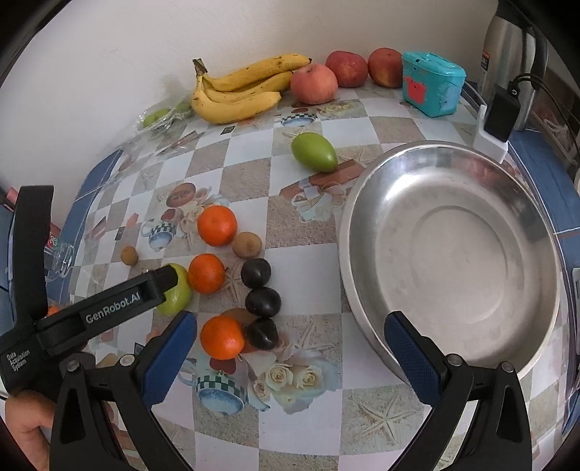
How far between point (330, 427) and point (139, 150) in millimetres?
613

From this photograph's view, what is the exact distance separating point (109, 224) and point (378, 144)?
45.4 cm

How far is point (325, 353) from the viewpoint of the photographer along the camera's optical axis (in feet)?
0.52

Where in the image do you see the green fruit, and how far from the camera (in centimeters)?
(178, 298), 18.2 centimeters

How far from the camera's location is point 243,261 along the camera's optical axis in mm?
211

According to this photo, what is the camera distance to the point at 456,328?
0.447 ft

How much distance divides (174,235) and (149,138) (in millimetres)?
368

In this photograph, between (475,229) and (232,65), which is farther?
(232,65)

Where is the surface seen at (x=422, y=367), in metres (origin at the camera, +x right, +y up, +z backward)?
(0.051, -0.045, -0.065)

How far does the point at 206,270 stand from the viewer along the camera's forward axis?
18.2 centimetres

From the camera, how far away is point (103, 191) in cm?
37.3

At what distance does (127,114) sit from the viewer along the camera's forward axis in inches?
15.60

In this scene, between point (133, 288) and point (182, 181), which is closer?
point (133, 288)

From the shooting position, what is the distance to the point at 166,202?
281 millimetres

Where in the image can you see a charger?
(498, 116)

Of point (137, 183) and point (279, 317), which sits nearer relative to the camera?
point (279, 317)

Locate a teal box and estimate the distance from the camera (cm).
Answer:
[431,83], 18.7 cm

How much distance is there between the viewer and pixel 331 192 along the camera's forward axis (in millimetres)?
218

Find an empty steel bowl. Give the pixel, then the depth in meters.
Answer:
[450,253], 0.163 meters

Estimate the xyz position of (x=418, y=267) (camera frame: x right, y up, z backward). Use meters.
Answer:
(0.110, -0.016, -0.166)

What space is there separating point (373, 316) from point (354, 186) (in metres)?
0.10
